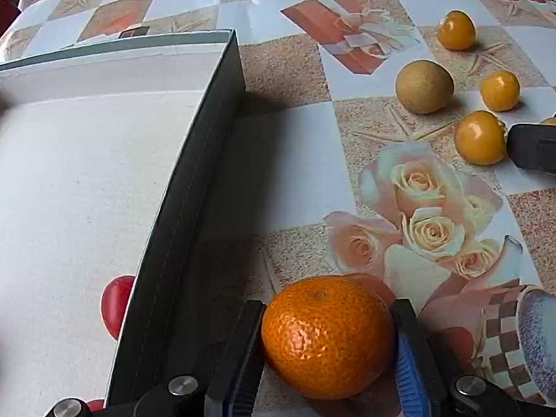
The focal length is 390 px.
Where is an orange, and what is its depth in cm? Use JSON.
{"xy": [325, 331], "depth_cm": 9.5}
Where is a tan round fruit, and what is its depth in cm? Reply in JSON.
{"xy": [425, 85], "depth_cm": 16.4}
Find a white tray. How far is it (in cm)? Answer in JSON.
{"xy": [31, 198], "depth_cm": 15.8}
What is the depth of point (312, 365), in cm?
9.3
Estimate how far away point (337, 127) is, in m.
0.18
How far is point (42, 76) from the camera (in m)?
0.19
